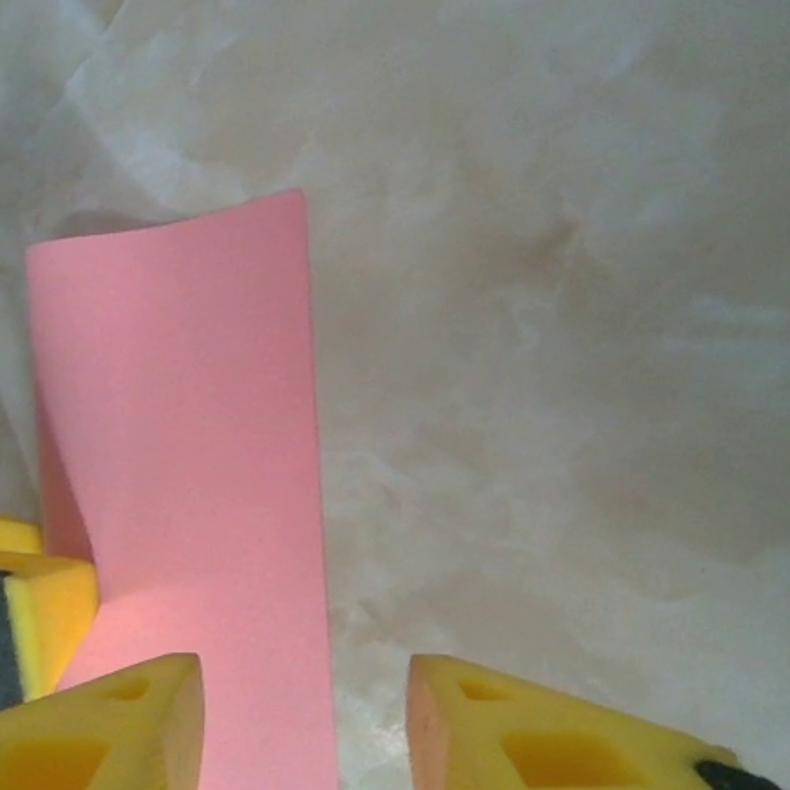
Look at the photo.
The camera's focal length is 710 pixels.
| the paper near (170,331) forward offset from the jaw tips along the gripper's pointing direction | 110 mm |
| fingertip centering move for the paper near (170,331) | 35 mm to the left, then 12 mm up |
